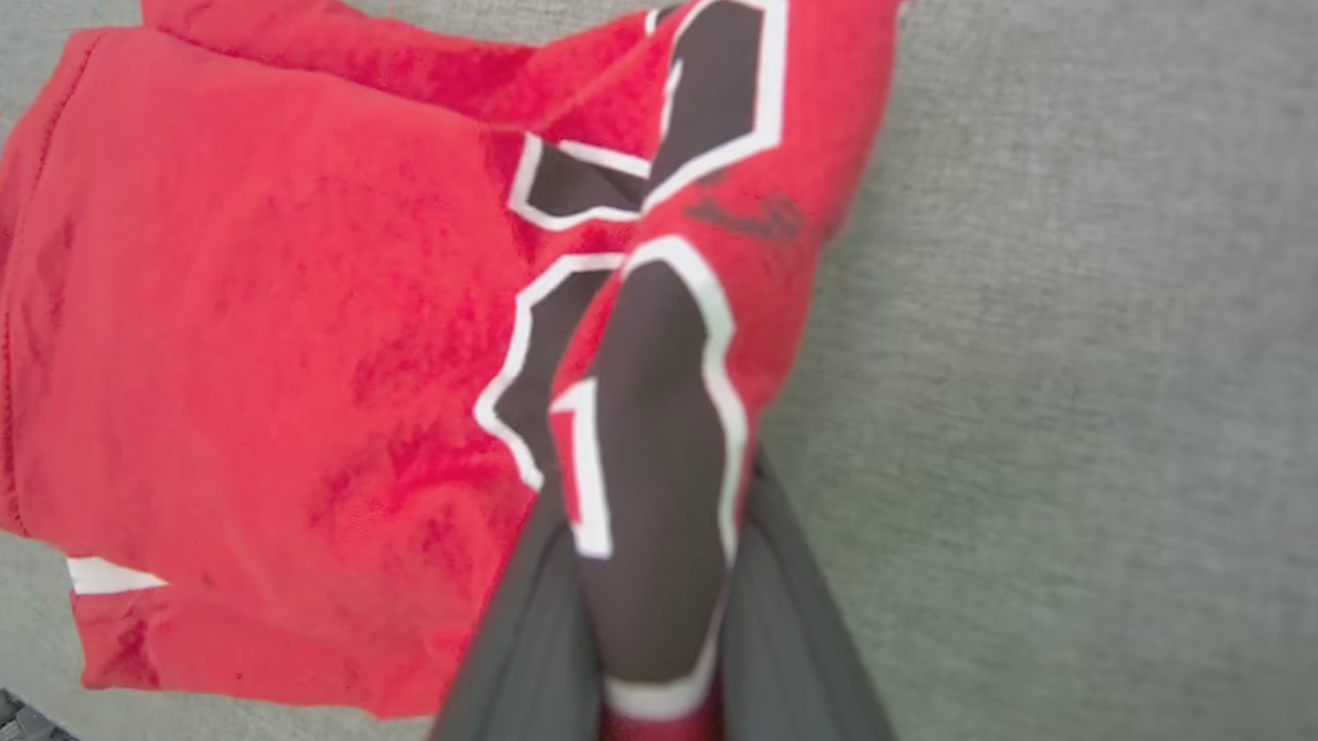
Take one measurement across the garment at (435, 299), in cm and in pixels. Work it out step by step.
True size ~ 15.7 cm
Edges: (394, 714), (461, 38)
Size in the image = sqrt((461 - 394)**2 + (714 - 38)**2) = 679 px
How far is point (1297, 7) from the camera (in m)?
0.126
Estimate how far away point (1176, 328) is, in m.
0.121
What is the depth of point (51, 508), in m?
0.151
